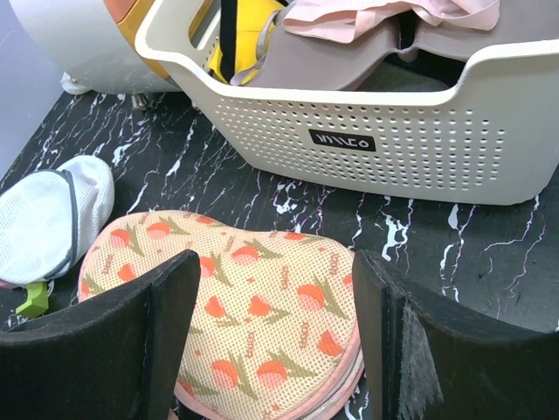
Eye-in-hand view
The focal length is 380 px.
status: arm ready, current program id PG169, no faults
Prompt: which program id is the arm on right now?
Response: it's on PG169

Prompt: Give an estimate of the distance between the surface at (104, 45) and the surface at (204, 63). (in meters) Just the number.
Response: 0.133

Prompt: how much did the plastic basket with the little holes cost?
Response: i can't tell what the basket cost from a photo.

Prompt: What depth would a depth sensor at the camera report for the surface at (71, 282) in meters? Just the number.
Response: 0.508

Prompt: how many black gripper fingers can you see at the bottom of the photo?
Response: there are two gripper fingers.

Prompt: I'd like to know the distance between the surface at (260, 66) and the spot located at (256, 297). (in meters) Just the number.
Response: 0.225

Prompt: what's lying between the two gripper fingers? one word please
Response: cloth

